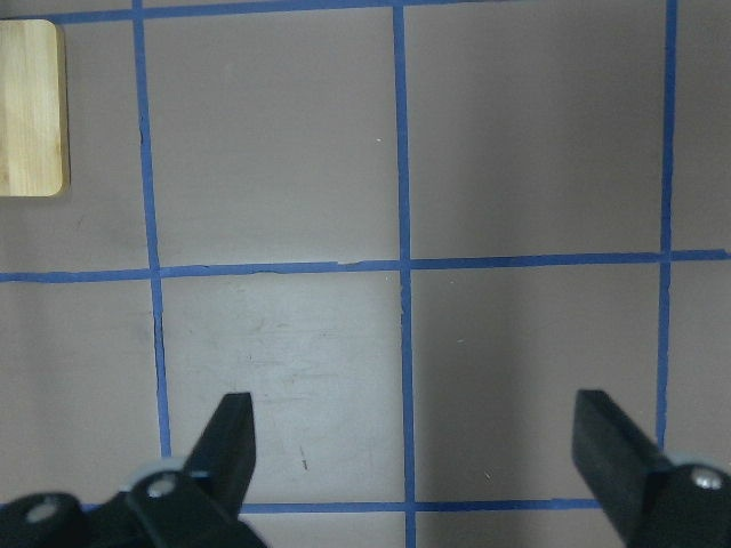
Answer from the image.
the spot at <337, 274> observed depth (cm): 50
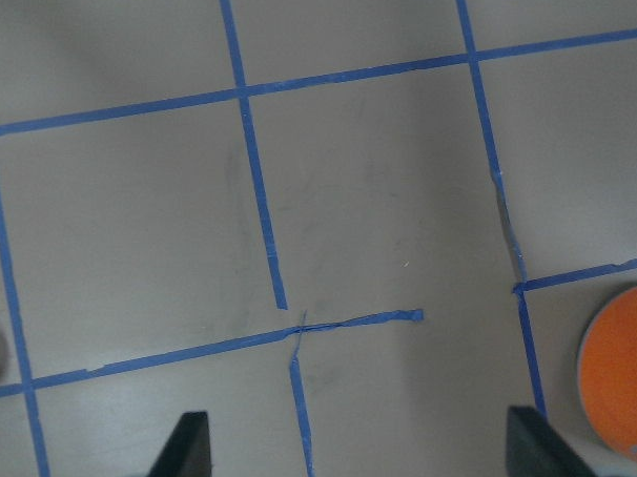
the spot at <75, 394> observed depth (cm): 45
